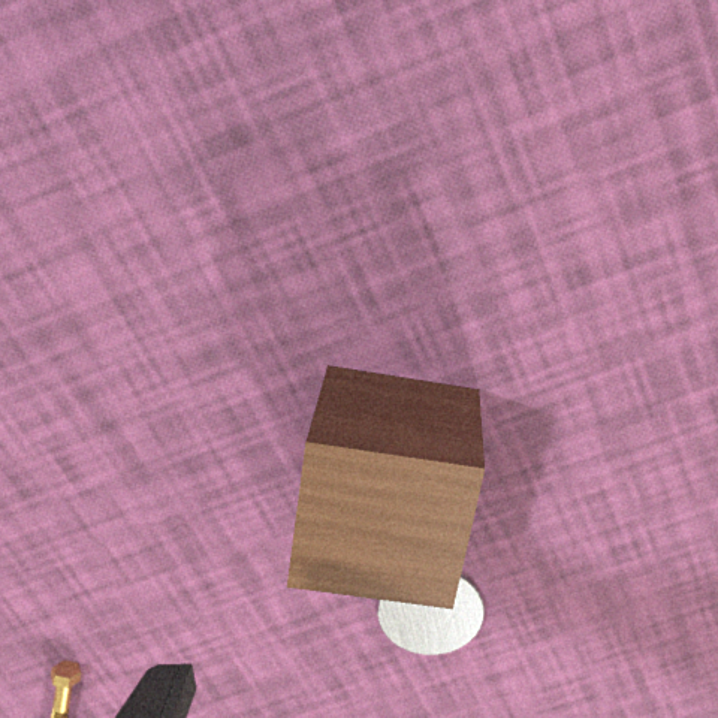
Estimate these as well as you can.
The lateral and vertical move bringing the gripper in line with the bolt is 101 mm left and 63 mm down.
On the wrist cam picture, the cube is away from where the fingers aim, vertically, by 10 mm up.
The gripper, to aim squarely at the spot at pixel (443, 157), must move in the image up.
Relative to the jaws, the side-to-side position of the coin is 11 mm left.
In camera coordinates, the coin has a depth of 222 mm.
